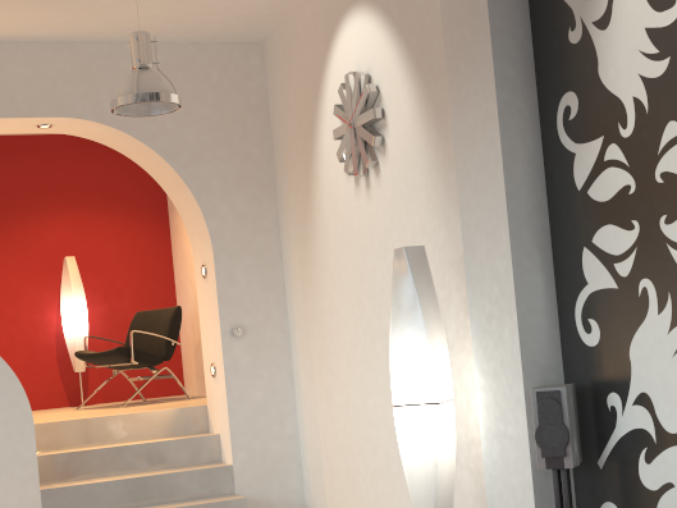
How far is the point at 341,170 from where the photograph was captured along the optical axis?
6.90 meters

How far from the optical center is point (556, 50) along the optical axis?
4.79m

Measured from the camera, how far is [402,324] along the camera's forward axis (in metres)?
5.22

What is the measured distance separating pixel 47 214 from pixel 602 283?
6.84 m

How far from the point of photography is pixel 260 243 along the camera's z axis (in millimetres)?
7872

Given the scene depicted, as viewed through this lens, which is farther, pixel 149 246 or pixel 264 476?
pixel 149 246

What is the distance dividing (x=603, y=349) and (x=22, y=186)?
22.8 ft

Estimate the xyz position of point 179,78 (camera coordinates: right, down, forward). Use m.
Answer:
(-1.08, -1.19, 7.78)

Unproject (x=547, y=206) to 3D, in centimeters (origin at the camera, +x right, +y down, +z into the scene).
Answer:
(88, -20, 489)

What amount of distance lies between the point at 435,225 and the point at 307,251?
5.92ft

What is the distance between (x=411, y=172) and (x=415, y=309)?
1.09m

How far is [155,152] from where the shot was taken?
25.2 feet

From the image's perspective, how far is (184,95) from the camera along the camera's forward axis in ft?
25.5

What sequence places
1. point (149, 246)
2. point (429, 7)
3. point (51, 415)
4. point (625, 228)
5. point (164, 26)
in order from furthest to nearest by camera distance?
point (149, 246) → point (51, 415) → point (164, 26) → point (429, 7) → point (625, 228)

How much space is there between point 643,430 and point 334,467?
3218 millimetres

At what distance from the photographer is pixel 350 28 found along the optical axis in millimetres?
6665

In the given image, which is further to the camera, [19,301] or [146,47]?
[19,301]

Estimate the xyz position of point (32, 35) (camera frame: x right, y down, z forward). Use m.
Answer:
(-1.96, -1.39, 7.29)

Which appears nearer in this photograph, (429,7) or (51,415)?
(429,7)

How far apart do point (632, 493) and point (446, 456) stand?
0.99m

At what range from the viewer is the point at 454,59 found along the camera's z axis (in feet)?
16.9

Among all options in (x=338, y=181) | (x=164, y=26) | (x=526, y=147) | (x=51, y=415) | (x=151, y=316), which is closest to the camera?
(x=526, y=147)

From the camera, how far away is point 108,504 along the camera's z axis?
286 inches
